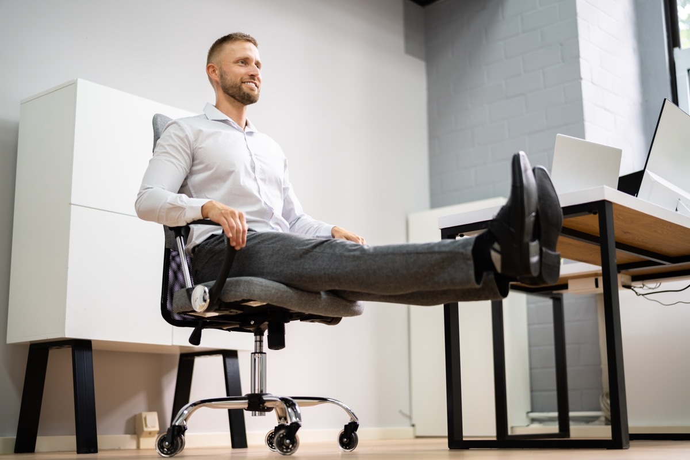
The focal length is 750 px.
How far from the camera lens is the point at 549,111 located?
14.4 feet

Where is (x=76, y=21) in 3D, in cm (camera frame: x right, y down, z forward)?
(-118, -91, 326)

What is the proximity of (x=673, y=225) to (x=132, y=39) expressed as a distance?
247 cm

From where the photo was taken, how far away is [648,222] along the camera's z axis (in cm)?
237

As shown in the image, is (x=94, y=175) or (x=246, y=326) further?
(x=94, y=175)

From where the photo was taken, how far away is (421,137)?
16.3ft

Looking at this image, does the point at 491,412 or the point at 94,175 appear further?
the point at 491,412

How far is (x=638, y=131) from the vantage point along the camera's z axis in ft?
14.8

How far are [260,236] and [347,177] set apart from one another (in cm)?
244

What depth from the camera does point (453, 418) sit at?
231 cm

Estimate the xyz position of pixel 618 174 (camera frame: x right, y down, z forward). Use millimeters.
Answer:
(887, -180, 2416)

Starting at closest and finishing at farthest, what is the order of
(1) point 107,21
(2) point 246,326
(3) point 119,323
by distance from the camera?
(2) point 246,326
(3) point 119,323
(1) point 107,21

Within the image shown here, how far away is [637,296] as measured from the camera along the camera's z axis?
3576 mm

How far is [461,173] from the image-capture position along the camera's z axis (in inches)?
187

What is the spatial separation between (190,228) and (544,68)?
303 cm

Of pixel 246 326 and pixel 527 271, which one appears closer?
pixel 527 271

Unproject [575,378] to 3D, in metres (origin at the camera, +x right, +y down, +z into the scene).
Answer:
(1.25, 0.81, 4.06)

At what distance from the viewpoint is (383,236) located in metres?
4.51

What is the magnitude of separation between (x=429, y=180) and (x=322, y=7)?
4.29 feet

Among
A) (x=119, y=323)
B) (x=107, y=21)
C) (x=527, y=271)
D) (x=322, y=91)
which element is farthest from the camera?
(x=322, y=91)

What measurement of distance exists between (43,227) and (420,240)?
7.55ft

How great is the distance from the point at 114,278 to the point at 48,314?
261 mm

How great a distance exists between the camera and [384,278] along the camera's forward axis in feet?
5.62
